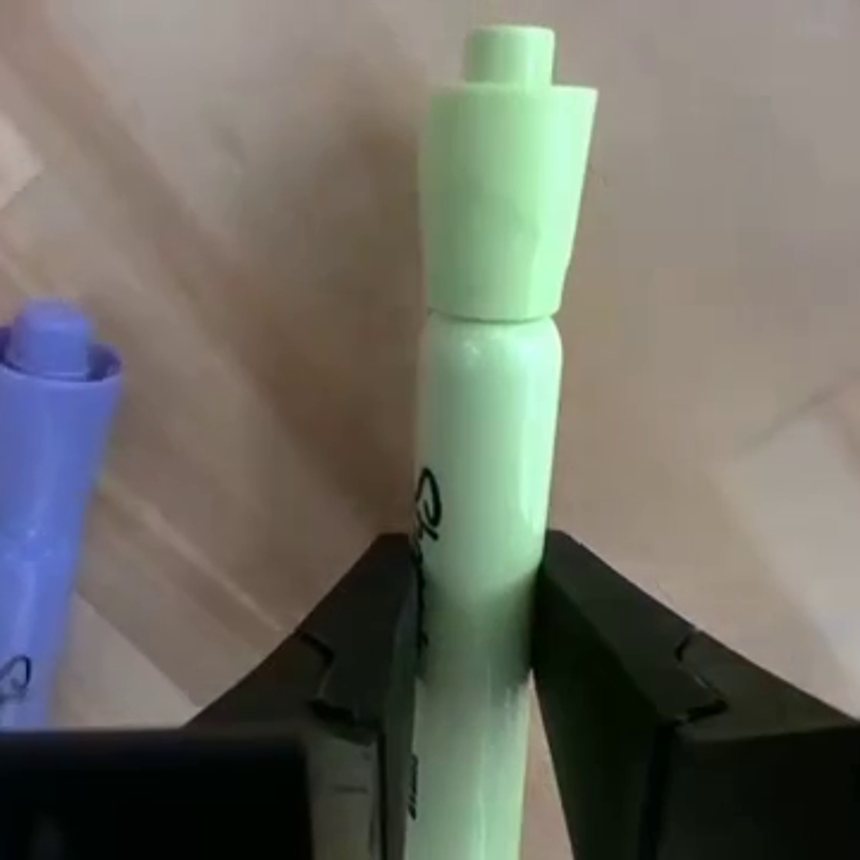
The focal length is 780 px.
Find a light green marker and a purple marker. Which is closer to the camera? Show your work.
Light green marker: pixel (510, 123), depth ≈ 7.7 cm
Purple marker: pixel (46, 373), depth ≈ 10.1 cm
Compare the depths: 7.7 < 10.1
Answer: light green marker
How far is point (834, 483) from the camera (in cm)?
11.3
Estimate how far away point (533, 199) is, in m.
0.081
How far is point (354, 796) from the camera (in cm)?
5.2
